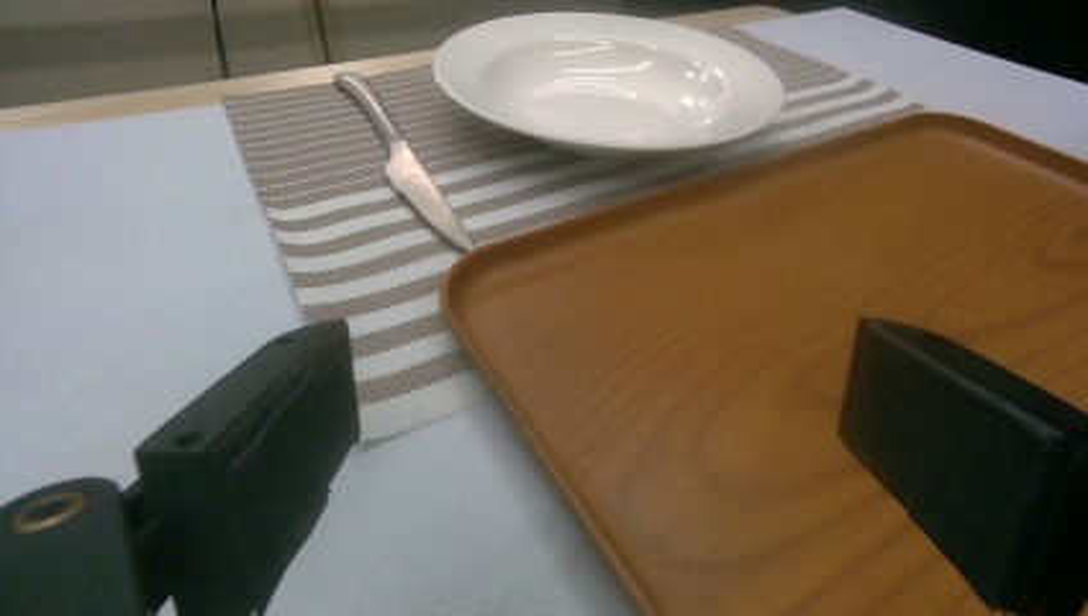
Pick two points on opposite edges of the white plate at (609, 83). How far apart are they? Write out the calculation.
Real size ≈ 20.3 cm
Edges: (440, 83), (778, 83)
Apparent size = 778 - 440 = 338 px
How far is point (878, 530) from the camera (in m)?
0.17
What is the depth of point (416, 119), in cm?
35.2
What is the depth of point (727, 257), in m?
0.26
